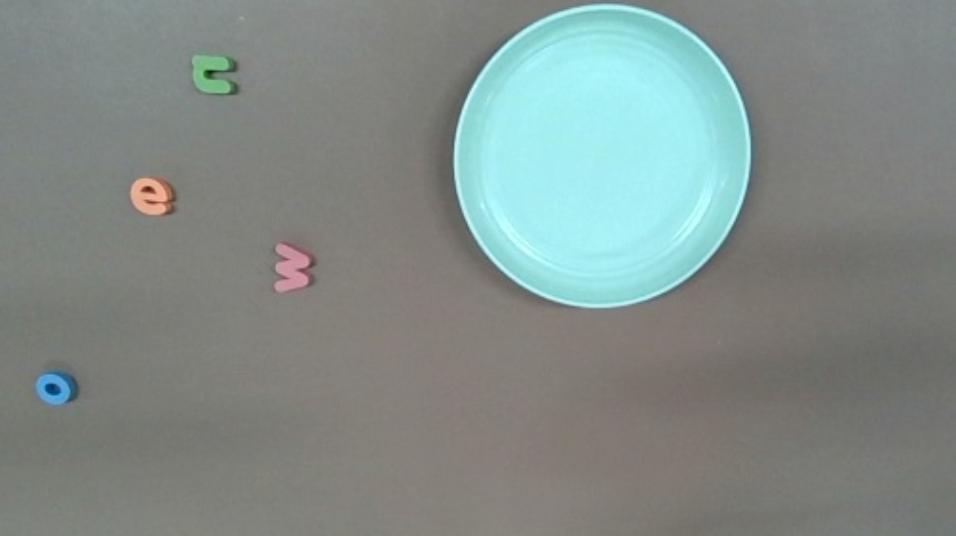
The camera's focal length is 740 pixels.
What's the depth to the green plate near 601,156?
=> 505 millimeters or so.
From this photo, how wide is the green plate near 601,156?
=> Maybe 198 millimeters.
